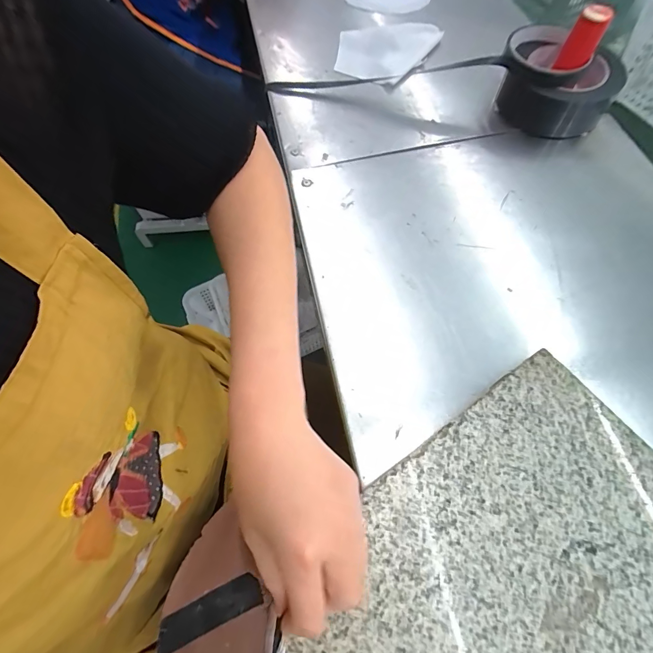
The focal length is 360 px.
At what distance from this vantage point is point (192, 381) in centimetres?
33.1

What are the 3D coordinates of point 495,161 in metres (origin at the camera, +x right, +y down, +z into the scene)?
(0.191, -0.187, 0.406)

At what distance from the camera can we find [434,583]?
231mm

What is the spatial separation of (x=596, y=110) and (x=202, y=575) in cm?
58.2

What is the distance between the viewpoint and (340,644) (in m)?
0.220

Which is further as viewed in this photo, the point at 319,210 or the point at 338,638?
the point at 319,210

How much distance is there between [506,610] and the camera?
0.224 metres

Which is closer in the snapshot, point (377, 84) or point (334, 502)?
point (334, 502)

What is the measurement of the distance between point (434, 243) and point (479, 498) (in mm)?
239

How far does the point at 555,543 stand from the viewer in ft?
0.778

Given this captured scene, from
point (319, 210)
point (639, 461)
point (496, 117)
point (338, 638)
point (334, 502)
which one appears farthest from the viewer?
point (496, 117)

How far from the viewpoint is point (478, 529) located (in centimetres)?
24.2

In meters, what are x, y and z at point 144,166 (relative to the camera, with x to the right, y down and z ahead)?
(-0.125, -0.110, 0.245)

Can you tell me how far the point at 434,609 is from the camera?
225 mm

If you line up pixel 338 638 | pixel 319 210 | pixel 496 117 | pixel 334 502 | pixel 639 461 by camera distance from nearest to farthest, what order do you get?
pixel 334 502
pixel 338 638
pixel 639 461
pixel 319 210
pixel 496 117

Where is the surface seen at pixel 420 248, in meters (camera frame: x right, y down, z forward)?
(0.098, -0.082, 0.374)

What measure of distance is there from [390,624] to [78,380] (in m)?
0.230

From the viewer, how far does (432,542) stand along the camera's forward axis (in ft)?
0.788

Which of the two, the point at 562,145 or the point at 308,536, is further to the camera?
the point at 562,145

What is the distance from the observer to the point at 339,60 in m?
0.502

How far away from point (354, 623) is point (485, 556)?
0.312 feet

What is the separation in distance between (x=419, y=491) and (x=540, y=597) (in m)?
0.092

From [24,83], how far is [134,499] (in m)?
0.225
